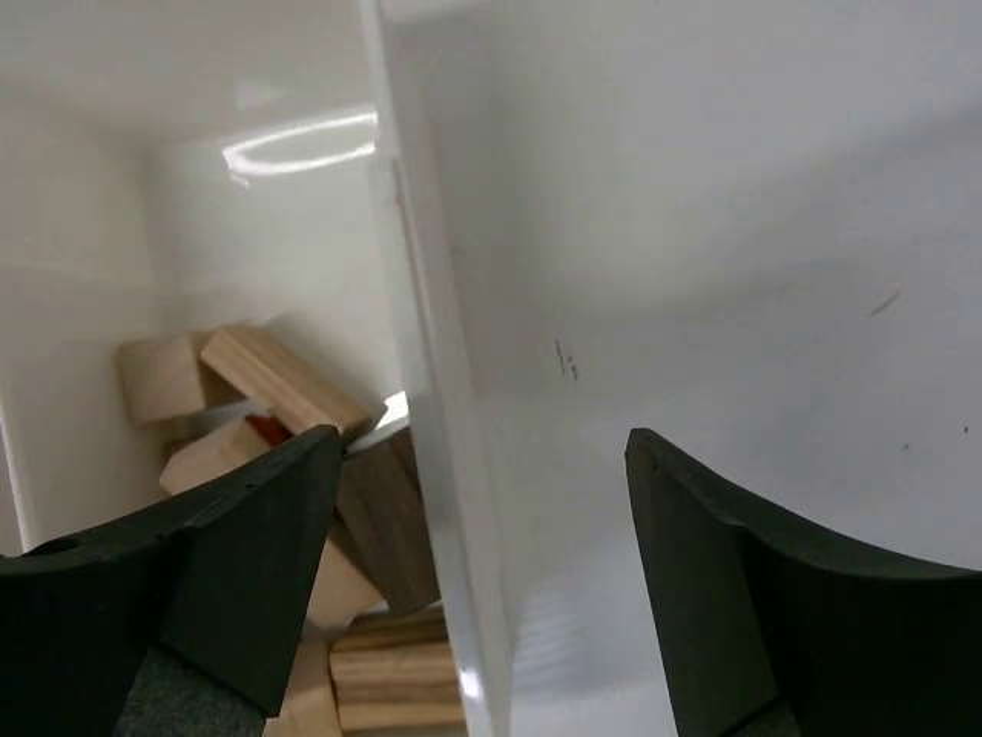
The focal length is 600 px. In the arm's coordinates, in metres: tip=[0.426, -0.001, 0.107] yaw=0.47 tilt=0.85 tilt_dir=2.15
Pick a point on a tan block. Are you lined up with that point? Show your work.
Tan block: at (169, 384)
Going straight down, the gripper lands at: (519, 406)
Offset right in the image ≈ -0.124 m
Offset up in the image ≈ 0.010 m
Image right, in the arm's axes = (cos(yaw), sin(yaw)) = (cos(0.47), sin(0.47)) = (0.892, 0.453)
Image up, in the arm's axes = (-sin(yaw), cos(yaw)) = (-0.453, 0.892)
Move = offset right · image right + offset up · image up = -0.124 · (0.892, 0.453) + 0.010 · (-0.453, 0.892) = (-0.115, -0.047) m
New position = tip + move = (0.426, -0.001) + (-0.115, -0.047) = (0.311, -0.048) m
Length of the move = √((-0.115)² + (-0.047)²) = 0.124 m
Lined up (within 0.02 m)? 0.124 ≥ 0.02, so no
